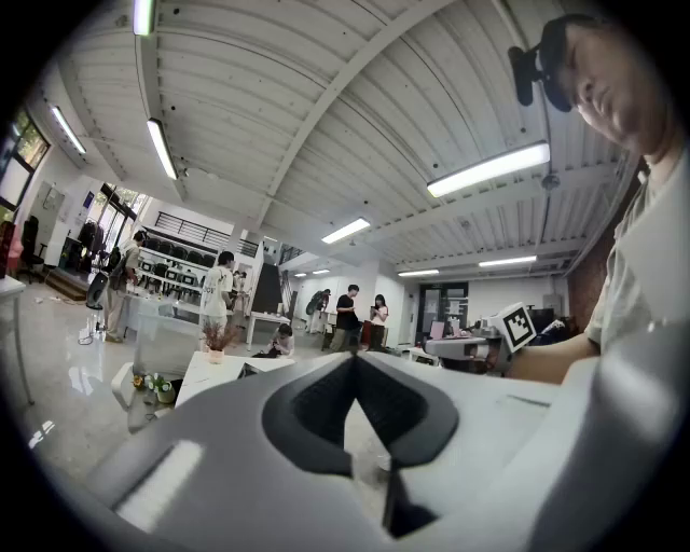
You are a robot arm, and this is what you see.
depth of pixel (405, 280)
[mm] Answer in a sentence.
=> The distance between the lens and pixel (405, 280) is 5263 mm.
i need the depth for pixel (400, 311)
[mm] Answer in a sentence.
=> Pixel (400, 311) appears at a camera distance of 5068 mm.
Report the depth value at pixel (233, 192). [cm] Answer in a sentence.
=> Pixel (233, 192) appears at a camera distance of 254.1 cm.
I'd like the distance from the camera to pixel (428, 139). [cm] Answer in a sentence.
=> In camera coordinates, pixel (428, 139) has a depth of 123.7 cm.
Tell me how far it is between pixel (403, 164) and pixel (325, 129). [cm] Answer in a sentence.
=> The straight-line distance between pixel (403, 164) and pixel (325, 129) is 95.2 cm.
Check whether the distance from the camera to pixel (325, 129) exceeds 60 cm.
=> Yes.
